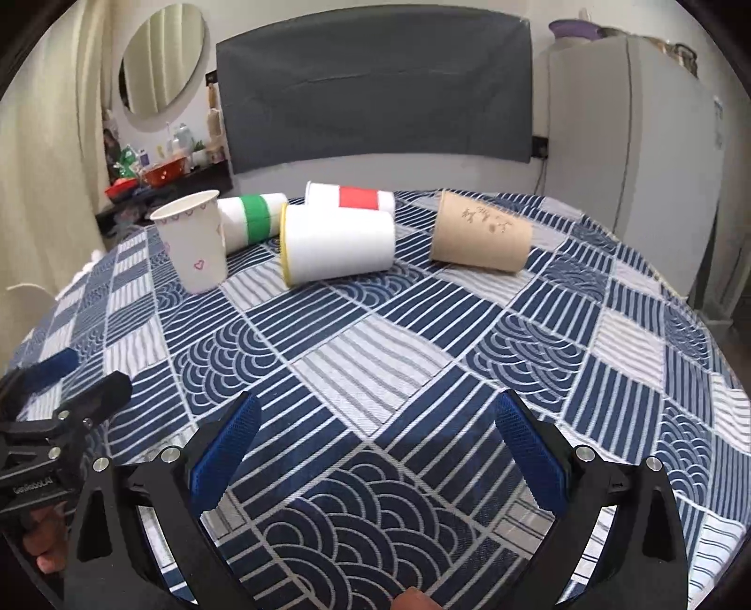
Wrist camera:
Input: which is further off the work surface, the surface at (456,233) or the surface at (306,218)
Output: The surface at (306,218).
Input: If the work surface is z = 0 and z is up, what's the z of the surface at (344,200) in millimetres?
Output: Approximately 55mm.
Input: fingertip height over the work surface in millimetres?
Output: Approximately 24mm.
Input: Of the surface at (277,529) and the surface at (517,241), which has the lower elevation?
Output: The surface at (277,529).
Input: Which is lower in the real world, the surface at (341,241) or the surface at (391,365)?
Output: The surface at (391,365).
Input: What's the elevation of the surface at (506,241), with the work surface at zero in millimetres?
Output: Approximately 37mm.
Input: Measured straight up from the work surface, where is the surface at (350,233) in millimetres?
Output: Approximately 47mm.
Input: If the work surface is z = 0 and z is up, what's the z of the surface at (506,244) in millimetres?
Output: Approximately 34mm.
